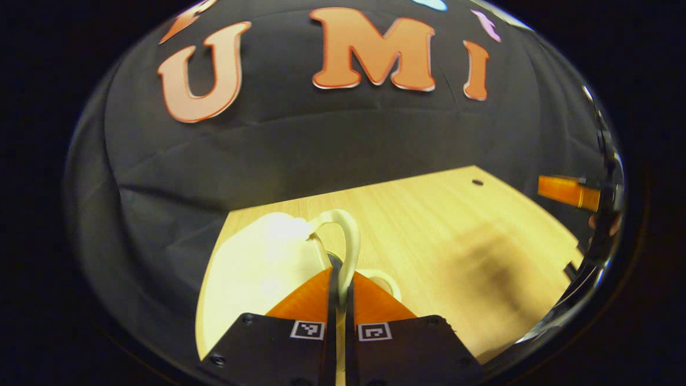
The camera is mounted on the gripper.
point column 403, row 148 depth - 642 mm.
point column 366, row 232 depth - 545 mm.
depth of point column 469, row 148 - 645 mm.
